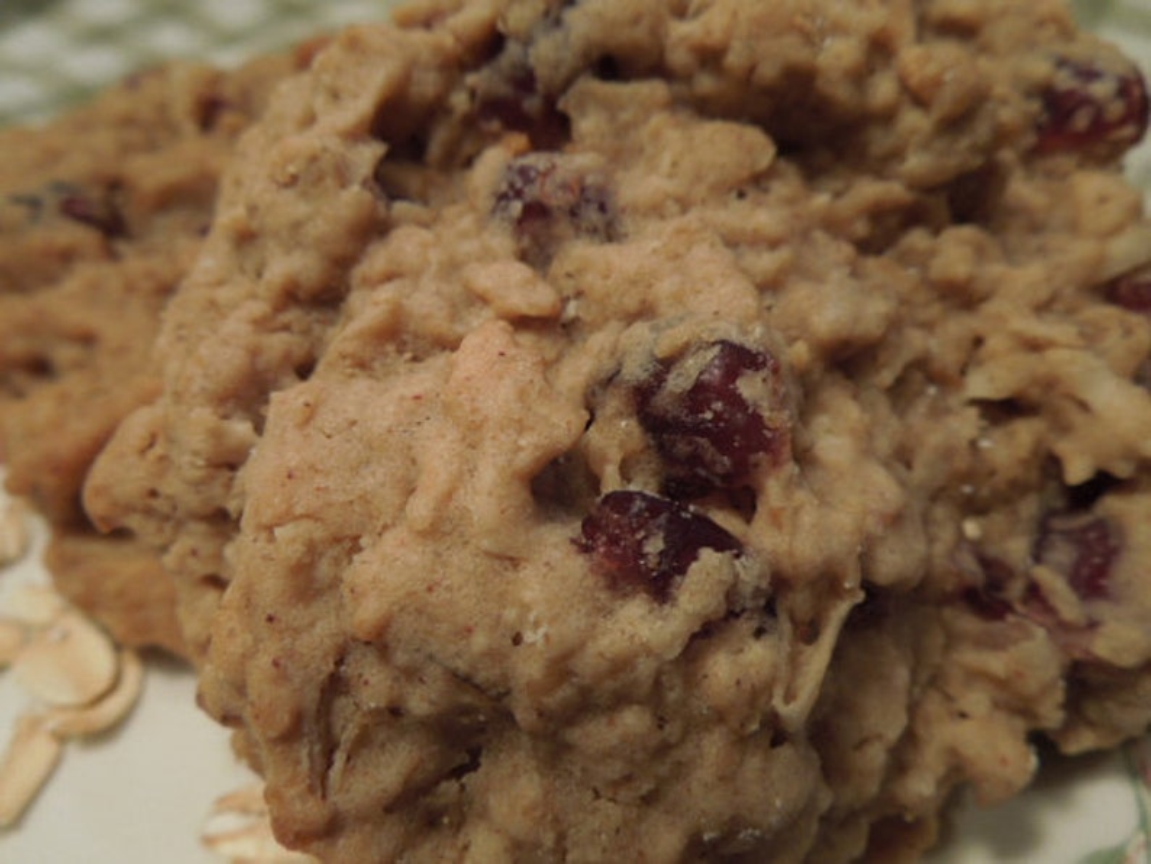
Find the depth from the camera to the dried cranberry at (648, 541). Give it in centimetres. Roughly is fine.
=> Approx. 12 centimetres
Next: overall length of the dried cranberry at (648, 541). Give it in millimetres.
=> Approx. 12 millimetres
